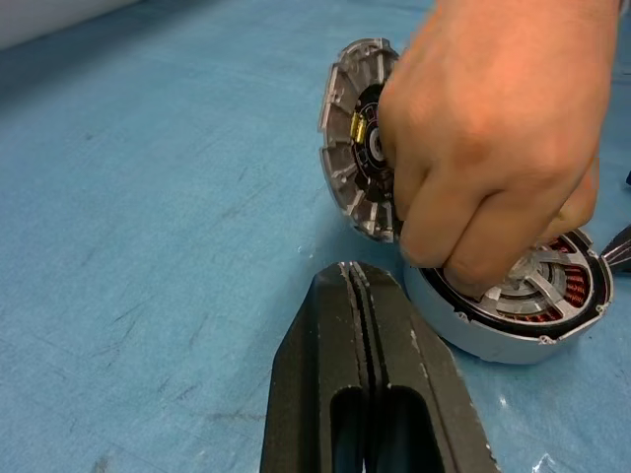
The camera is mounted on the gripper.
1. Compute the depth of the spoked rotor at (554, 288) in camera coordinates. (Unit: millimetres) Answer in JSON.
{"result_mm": 175}
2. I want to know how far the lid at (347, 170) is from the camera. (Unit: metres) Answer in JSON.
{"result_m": 0.16}
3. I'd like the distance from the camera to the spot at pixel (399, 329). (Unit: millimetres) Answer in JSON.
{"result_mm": 70}
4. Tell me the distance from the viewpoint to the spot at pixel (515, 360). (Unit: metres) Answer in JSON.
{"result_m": 0.18}
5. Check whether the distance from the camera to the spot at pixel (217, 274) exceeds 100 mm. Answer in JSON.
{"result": true}
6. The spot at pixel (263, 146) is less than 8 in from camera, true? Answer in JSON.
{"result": false}
